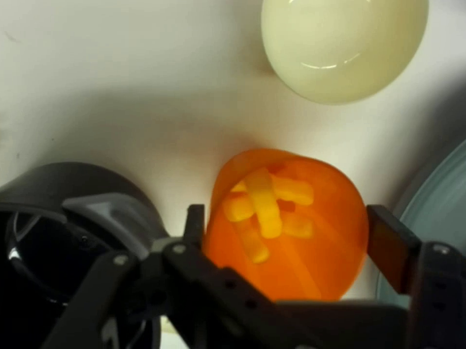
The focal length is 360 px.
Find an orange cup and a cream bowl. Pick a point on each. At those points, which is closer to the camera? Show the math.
Orange cup: pixel (320, 261), depth ~ 16.7 cm
Cream bowl: pixel (343, 54), depth ~ 19.2 cm
Depths: 16.7 < 19.2
Closer: orange cup
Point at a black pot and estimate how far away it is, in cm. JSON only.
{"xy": [68, 181], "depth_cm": 17.9}
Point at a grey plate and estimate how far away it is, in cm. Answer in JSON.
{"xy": [452, 204], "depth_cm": 24.1}
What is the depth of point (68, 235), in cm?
22.8
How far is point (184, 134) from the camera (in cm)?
21.7
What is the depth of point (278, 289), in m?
0.166
